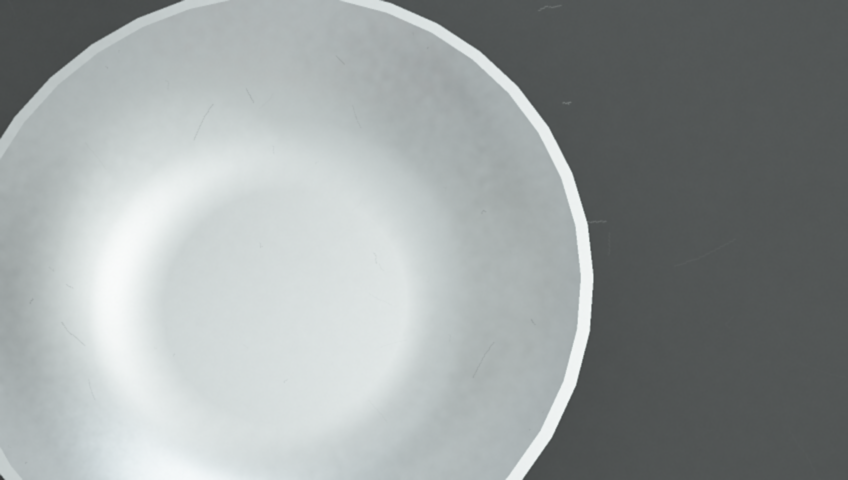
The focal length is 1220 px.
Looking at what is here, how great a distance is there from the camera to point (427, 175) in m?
0.34

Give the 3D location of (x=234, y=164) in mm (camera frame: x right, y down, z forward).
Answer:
(-54, -22, 351)

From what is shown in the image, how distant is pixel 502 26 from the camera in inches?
14.52

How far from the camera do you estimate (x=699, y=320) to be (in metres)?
0.34

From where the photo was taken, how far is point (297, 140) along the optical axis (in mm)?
351

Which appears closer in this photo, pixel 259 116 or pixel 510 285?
pixel 510 285

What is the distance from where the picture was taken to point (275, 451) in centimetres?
32.6

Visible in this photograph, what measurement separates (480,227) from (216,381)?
0.274 ft

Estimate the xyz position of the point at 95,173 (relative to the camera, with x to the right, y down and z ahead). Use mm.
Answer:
(-91, -18, 338)

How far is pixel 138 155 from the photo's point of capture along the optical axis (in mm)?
343

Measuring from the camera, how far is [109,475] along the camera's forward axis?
1.020ft

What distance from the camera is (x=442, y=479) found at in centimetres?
30.9

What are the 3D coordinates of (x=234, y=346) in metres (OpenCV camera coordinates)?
(-0.052, 0.029, 0.335)

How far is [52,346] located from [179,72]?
0.08 m

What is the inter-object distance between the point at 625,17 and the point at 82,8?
0.17m

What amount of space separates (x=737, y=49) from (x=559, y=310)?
0.360 feet

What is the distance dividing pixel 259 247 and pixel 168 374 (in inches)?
1.69

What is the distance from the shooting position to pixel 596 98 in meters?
0.36

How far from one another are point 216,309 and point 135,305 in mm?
23

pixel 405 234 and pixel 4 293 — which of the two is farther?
pixel 405 234

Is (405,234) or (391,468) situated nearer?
(391,468)
